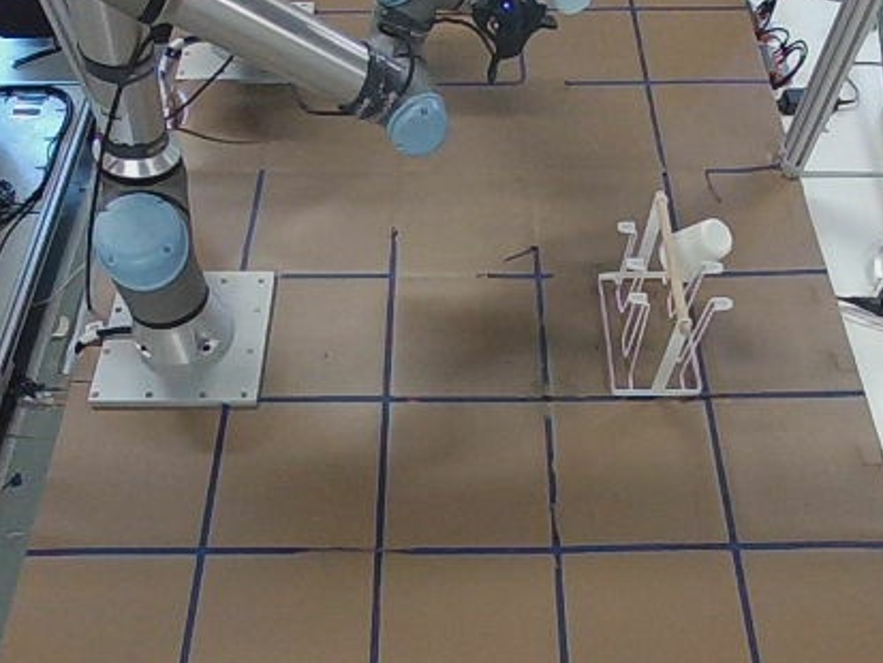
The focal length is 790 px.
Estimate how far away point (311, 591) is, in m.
1.034
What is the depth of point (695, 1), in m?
1.661
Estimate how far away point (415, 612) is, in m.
1.020
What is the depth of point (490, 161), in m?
1.433
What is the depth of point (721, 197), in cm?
138.0
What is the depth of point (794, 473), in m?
1.111
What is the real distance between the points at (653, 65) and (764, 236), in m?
0.473
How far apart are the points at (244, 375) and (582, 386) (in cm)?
50.9
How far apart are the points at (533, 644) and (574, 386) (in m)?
0.396
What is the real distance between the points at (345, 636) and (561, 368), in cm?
50.8
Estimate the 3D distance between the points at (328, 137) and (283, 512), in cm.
75.6
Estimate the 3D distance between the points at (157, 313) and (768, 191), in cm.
103.6
